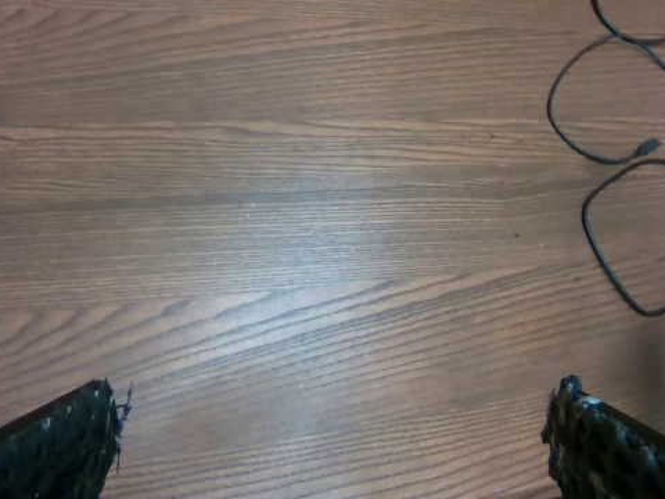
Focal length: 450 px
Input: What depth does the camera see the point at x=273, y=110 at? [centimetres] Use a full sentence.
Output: Along the camera's viewing axis, the point at x=273, y=110 is 43.4cm out.
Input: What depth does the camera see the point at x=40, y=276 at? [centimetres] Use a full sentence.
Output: Along the camera's viewing axis, the point at x=40, y=276 is 35.9cm out.
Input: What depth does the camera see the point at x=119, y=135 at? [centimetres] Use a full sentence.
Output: Along the camera's viewing axis, the point at x=119, y=135 is 40.0cm out.
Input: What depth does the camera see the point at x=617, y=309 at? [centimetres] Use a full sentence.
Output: Along the camera's viewing axis, the point at x=617, y=309 is 44.6cm out.
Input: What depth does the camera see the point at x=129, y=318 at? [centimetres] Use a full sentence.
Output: Along the camera's viewing axis, the point at x=129, y=318 is 36.3cm out.
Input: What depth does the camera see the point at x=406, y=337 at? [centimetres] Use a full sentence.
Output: Along the camera's viewing axis, the point at x=406, y=337 is 40.0cm out.
